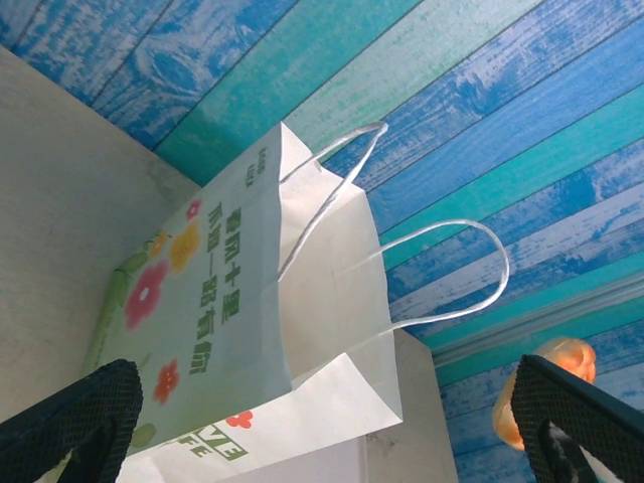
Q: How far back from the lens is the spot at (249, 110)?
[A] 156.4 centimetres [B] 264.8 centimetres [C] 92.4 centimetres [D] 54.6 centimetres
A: [D]
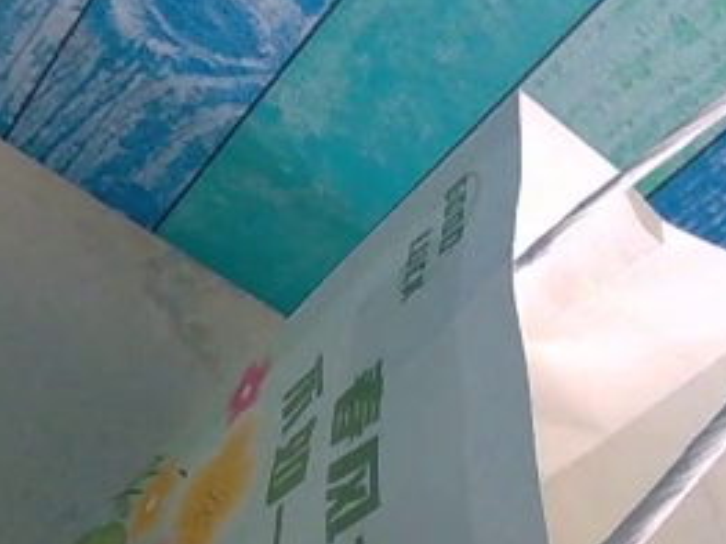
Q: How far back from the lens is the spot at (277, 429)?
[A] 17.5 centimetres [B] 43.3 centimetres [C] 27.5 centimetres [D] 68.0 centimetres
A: [C]
